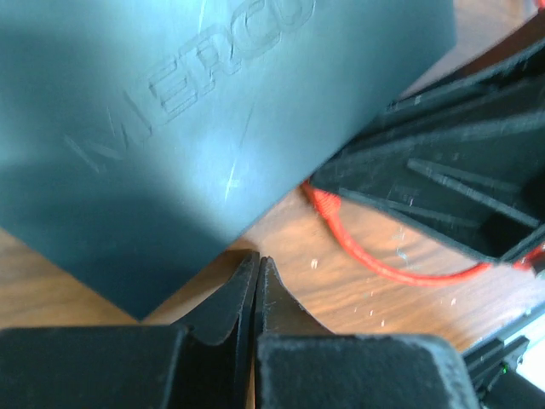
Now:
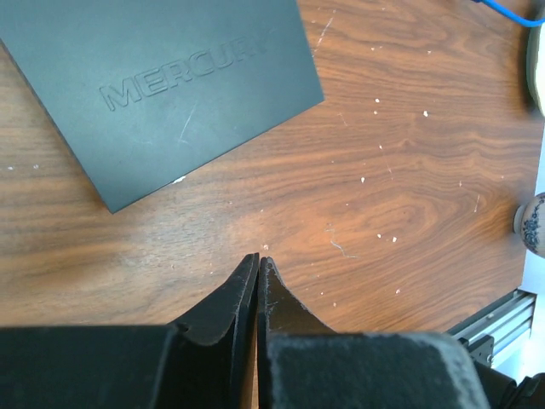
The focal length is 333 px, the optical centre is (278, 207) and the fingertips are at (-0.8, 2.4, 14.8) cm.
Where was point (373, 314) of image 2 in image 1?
[421, 328]
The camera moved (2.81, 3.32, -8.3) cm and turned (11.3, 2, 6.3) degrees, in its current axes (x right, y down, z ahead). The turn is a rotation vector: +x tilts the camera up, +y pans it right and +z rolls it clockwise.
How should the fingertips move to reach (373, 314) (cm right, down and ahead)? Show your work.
Same point in image 1: (421, 328)
Lens distortion: small
With the camera's turn undone = (421, 328) rotated by (-11.3, -2, -6.3) degrees = (437, 388)
Disparity in y = 388 - 314 = 74 px
Pixels from centre = 388 - 207 = 181 px
Depth = (focal length × move down - pixels from centre × move ahead) / disparity = (333 × 3.32 - 181 × (-8.3)) / 74 = (1105.56 - (-1502.3)) / 74 = 2607.86 / 74 = 35.2 cm
Right of the camera ≈ 10.2 cm
Down from the camera ≈ 11.5 cm
From the fingertips = (right, down, depth) - fingertips = (10.2, 11.5, 35.2) - (-0.8, 2.4, 14.8) = (11.0, 9.1, 20.4) cm
Between the fingers? no
